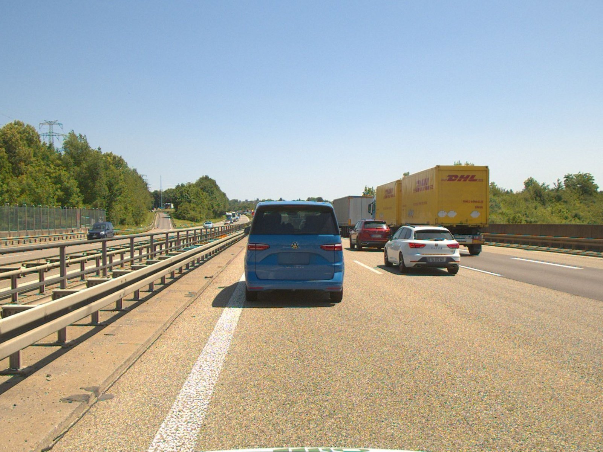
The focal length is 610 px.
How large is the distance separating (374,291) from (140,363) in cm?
740

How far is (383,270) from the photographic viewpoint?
1902cm

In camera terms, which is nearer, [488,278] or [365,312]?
[365,312]

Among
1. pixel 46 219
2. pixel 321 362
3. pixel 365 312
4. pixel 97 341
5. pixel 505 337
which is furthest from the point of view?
pixel 46 219

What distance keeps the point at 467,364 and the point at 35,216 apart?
62.0 m

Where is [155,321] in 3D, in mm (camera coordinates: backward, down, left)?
(-8705, 1307, 2090)

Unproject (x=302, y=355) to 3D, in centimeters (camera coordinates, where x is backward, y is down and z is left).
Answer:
(-693, 140, -1)

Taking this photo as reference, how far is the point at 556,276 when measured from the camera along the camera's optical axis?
58.0 feet

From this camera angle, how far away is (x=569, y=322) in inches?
377

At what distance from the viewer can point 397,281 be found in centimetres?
1540

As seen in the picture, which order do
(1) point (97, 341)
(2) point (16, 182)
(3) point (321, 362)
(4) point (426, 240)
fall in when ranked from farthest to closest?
(2) point (16, 182) → (4) point (426, 240) → (1) point (97, 341) → (3) point (321, 362)

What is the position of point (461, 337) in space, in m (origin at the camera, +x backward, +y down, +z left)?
(-8.09, 1.41, -2.11)

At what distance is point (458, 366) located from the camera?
259 inches

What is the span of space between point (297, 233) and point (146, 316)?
3.11 meters

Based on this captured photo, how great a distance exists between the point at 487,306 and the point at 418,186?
833 inches

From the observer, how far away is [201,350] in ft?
23.6

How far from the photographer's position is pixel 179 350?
7.17 m

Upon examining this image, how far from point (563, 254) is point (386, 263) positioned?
445 inches

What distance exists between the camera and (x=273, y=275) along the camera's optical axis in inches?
427

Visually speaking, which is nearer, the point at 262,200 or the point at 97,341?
the point at 97,341

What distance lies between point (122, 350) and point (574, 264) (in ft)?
64.4

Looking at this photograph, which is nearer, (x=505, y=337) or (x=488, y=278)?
(x=505, y=337)

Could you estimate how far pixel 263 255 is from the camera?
10.9 meters
